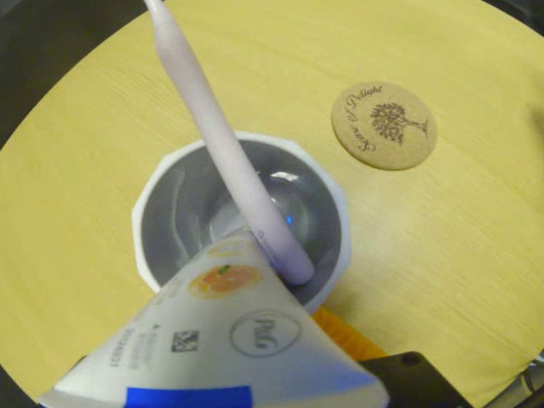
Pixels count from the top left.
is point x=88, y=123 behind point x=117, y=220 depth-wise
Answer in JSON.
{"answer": true}

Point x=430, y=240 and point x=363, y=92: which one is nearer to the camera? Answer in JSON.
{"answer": "point x=430, y=240"}

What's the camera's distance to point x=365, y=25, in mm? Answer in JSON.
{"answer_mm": 309}

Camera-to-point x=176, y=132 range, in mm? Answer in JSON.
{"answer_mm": 293}

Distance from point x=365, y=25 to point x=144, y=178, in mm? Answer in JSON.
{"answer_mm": 402}

